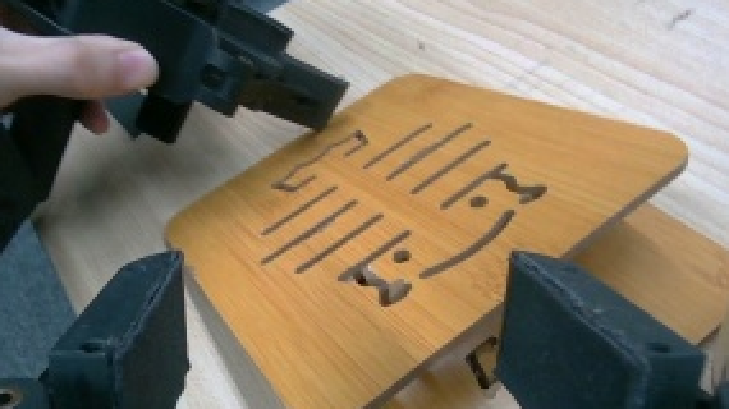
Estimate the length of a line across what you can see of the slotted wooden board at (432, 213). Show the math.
Physical size ~ 14.0 cm
Edges: (236, 336), (590, 115)
Apparent size = sqrt((590 - 236)**2 + (336 - 115)**2) = 417 px
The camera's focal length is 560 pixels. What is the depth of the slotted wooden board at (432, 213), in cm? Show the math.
Depth = focal length * physical size / apparent size = 560 * 14.0 / 417 = 18.8 cm
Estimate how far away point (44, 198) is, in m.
0.25
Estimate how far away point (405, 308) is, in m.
0.16
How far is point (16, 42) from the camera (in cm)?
17.4
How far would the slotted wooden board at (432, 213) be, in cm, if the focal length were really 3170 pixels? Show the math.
Depth = focal length * physical size / apparent size = 3170 * 14.0 / 417 = 106.4 cm
